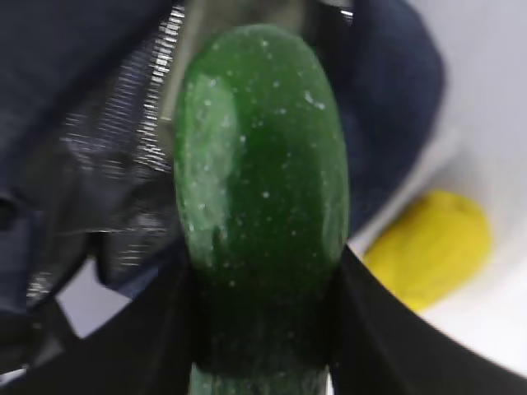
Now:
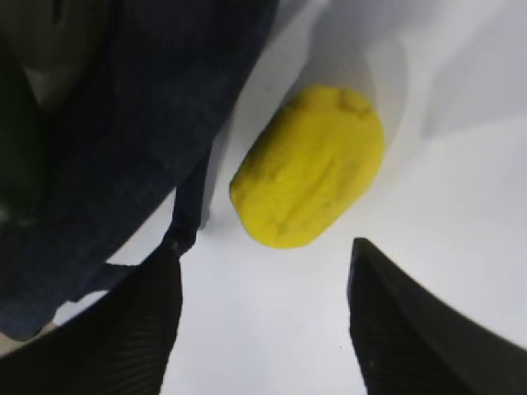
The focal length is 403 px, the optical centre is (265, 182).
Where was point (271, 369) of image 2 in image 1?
out of view
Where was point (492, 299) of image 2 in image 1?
out of view
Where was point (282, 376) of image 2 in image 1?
out of view
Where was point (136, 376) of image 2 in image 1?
on the gripper
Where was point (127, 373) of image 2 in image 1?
on the gripper
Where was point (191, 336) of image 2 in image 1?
out of view
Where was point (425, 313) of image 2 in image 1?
on the gripper
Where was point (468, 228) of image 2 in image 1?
out of view
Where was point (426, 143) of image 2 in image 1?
out of view
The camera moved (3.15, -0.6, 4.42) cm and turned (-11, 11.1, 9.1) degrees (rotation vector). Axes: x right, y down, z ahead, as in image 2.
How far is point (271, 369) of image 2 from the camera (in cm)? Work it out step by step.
Match in image 1: out of view, so can't triangulate
Depth by eye ~ 26.0 cm
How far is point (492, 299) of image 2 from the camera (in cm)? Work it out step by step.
Match in image 1: out of view, so can't triangulate
Depth by eye ~ 17.5 cm
